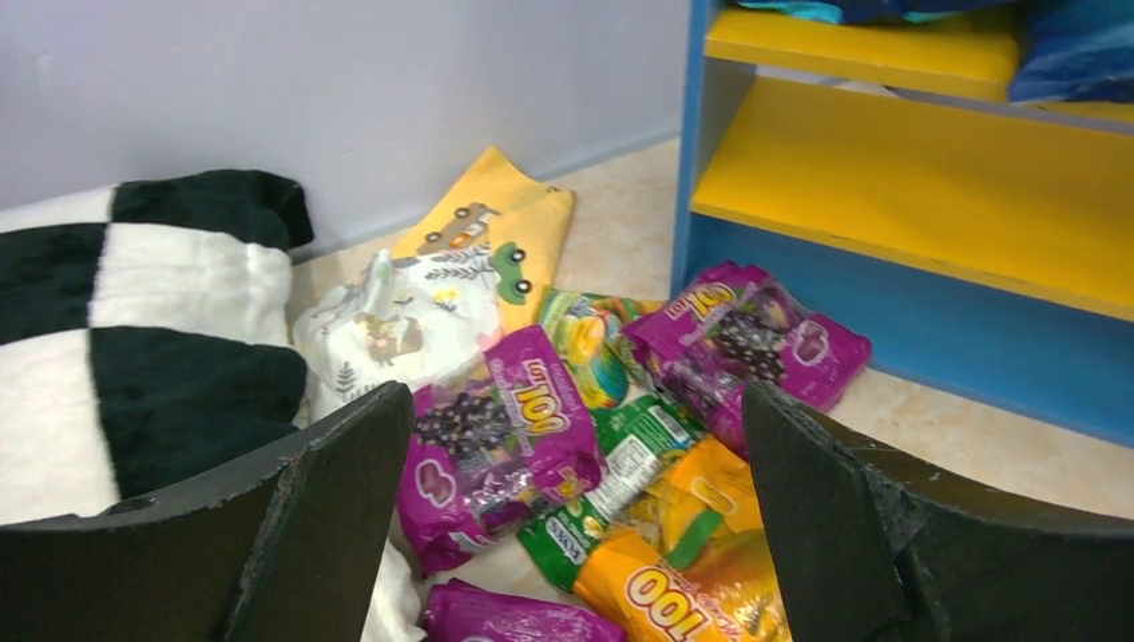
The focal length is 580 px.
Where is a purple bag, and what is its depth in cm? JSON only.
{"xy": [506, 458], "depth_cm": 41.6}
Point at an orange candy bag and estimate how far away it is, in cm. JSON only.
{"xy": [674, 581], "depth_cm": 35.7}
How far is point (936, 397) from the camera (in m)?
0.501
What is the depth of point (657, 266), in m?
0.621
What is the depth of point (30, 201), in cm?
54.3
